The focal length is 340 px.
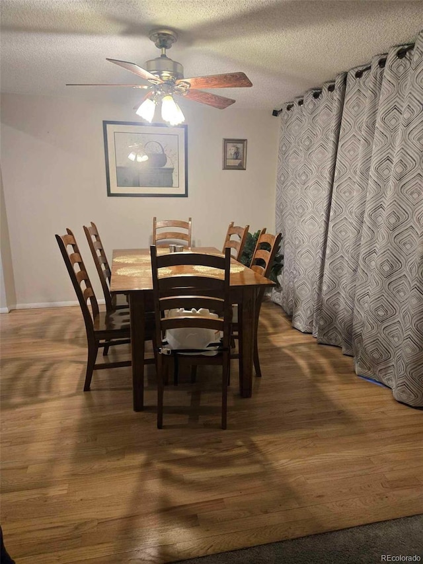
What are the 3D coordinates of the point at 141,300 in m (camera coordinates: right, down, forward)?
(-0.41, 0.11, 1.97)

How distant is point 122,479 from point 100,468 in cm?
14

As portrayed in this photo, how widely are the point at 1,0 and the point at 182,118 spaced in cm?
112

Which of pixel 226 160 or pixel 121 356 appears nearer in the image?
pixel 121 356

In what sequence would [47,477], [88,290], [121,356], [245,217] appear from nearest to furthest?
[47,477], [88,290], [121,356], [245,217]

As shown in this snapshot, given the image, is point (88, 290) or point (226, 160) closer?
point (88, 290)

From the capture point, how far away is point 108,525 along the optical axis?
1.40 meters

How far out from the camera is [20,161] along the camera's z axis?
362 cm

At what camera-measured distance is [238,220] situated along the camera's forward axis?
4305 millimetres

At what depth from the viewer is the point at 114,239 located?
4.02 metres

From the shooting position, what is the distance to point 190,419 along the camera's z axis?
206cm

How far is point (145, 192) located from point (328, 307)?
7.89 ft

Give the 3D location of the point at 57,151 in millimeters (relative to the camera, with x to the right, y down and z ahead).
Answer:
(-1687, -1431, 3674)

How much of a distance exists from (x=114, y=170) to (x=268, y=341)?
254 centimetres

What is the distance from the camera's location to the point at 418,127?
208 cm

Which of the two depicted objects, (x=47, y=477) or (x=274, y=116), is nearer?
(x=47, y=477)

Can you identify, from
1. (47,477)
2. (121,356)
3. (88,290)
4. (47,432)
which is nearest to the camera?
(47,477)

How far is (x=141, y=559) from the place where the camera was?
1.27 metres

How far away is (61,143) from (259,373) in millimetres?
3177

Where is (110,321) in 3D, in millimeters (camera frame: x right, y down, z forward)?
(-722, 282, 2391)

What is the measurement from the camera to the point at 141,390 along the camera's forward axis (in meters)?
2.11

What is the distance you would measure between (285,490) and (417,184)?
194cm

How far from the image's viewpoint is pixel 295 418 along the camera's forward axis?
2084mm
